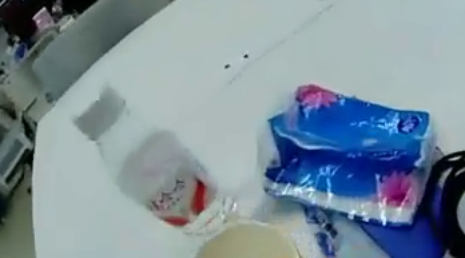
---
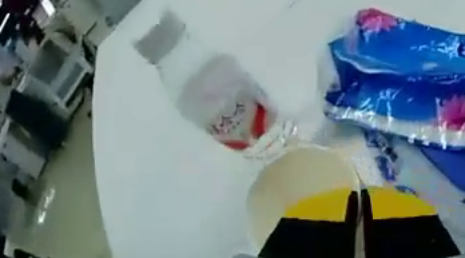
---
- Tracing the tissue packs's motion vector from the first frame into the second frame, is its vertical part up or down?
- Up
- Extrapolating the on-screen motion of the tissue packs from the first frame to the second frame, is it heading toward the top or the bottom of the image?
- The top
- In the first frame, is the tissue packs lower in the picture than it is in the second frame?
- Yes
